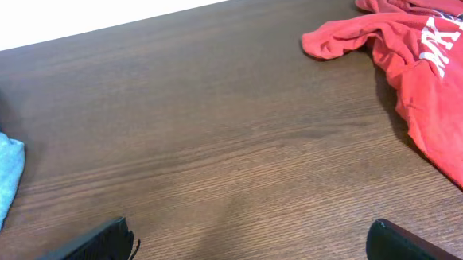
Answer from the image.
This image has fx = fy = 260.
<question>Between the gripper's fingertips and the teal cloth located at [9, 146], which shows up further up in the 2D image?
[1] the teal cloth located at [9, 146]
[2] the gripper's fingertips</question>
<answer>[1] the teal cloth located at [9, 146]</answer>
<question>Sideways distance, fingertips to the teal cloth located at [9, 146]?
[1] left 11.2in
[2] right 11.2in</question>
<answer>[1] left 11.2in</answer>
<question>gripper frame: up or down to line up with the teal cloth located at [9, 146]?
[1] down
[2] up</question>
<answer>[1] down</answer>
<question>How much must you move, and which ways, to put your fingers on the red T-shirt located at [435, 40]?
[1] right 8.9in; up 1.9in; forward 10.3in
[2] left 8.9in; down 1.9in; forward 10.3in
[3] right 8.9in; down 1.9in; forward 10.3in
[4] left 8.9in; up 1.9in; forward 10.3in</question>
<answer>[1] right 8.9in; up 1.9in; forward 10.3in</answer>
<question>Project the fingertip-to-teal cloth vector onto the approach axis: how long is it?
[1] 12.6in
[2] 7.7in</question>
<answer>[2] 7.7in</answer>
